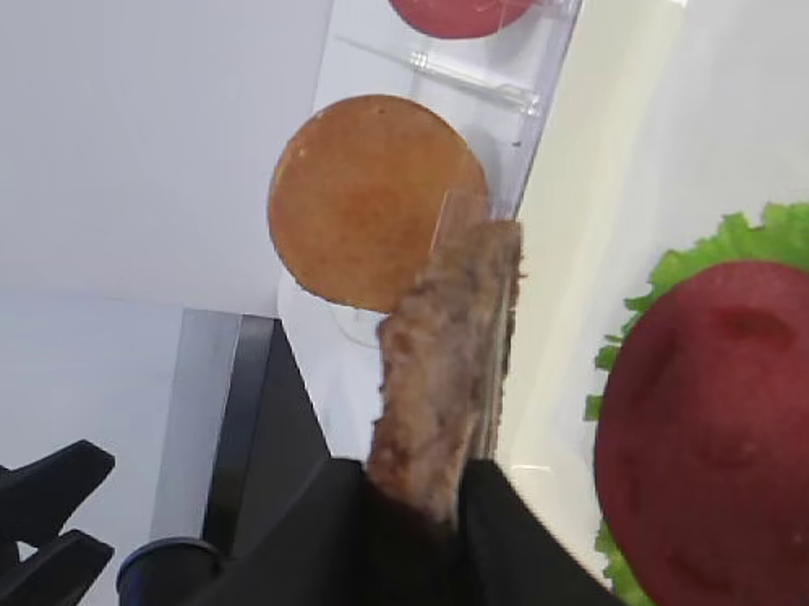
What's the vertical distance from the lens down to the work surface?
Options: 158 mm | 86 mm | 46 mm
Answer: 158 mm
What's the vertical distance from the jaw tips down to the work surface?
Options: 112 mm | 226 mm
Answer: 112 mm
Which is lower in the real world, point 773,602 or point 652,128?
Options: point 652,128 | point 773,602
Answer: point 652,128
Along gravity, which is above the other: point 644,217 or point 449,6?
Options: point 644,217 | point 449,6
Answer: point 449,6
